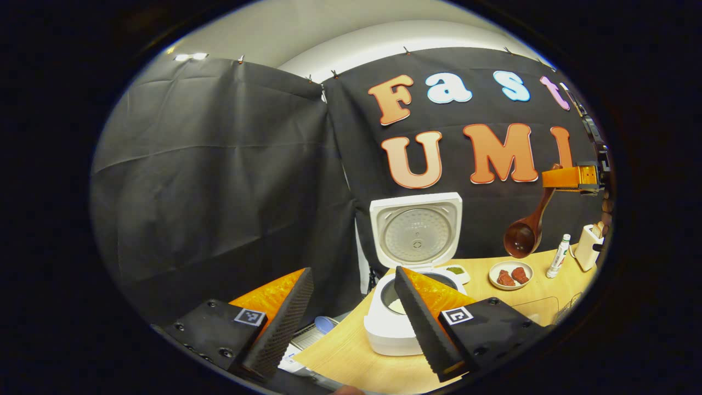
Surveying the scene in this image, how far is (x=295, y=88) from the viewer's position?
2.844ft

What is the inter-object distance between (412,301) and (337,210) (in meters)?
0.94

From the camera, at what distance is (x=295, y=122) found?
0.85 meters

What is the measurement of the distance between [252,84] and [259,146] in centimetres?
42.1

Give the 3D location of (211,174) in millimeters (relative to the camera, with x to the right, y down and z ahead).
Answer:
(-474, -97, 451)

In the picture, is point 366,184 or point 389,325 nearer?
point 389,325

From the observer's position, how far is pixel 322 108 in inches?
42.06

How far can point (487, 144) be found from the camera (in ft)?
1.94

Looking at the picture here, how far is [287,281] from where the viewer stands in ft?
0.38

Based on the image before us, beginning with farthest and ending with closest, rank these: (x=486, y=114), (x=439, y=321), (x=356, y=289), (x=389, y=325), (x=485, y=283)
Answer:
1. (x=356, y=289)
2. (x=486, y=114)
3. (x=485, y=283)
4. (x=389, y=325)
5. (x=439, y=321)

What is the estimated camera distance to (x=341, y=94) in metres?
1.04

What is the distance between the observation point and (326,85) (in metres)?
1.09

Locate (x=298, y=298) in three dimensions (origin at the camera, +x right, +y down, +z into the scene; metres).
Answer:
(-0.038, 0.079, 0.102)

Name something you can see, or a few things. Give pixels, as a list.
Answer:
- plate [510,274]

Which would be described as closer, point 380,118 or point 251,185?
point 251,185

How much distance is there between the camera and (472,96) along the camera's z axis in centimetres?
56.2

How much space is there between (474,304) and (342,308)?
1.39 meters

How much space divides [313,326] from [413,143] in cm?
151.1
